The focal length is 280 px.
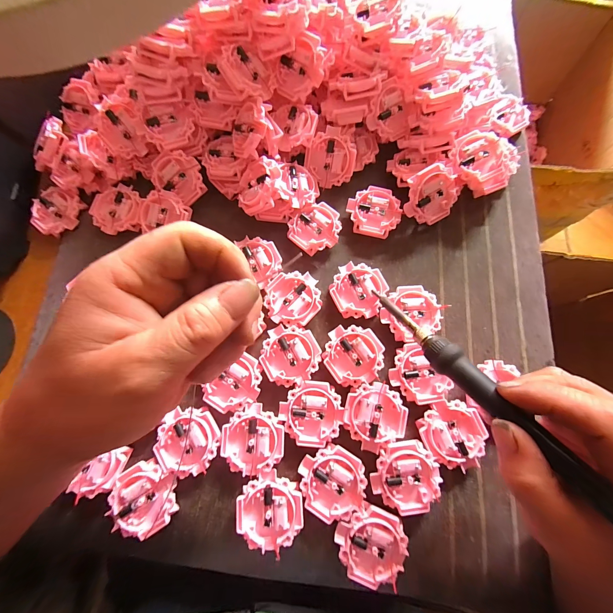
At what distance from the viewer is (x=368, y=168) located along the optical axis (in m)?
0.310

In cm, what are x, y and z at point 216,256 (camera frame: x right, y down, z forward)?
(-4.1, -2.3, 12.5)

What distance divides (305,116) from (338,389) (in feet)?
0.884

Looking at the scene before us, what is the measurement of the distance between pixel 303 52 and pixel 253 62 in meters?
0.047

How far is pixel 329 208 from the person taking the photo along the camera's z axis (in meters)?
0.283

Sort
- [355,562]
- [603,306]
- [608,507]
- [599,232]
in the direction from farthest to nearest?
1. [599,232]
2. [603,306]
3. [355,562]
4. [608,507]

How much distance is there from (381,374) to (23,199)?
0.414m

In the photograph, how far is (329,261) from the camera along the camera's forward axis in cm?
28.5

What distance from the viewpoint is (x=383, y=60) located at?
0.261m

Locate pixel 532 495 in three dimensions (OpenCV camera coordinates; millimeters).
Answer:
(114, 95, 139)

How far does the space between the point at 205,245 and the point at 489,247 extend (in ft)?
0.942

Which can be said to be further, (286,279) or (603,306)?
(603,306)

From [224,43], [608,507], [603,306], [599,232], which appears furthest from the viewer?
[599,232]

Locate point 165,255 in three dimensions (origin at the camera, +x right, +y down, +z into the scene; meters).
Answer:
(-0.059, -0.021, 0.116)

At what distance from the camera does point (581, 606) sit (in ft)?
0.697

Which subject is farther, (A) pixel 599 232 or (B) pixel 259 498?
(A) pixel 599 232

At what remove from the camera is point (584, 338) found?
63.7cm

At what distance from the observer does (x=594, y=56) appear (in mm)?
642

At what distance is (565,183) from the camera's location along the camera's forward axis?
52.8cm

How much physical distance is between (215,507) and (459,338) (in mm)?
266

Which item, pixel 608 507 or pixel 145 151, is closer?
pixel 608 507

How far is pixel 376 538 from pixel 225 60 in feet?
1.380

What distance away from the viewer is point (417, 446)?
229mm
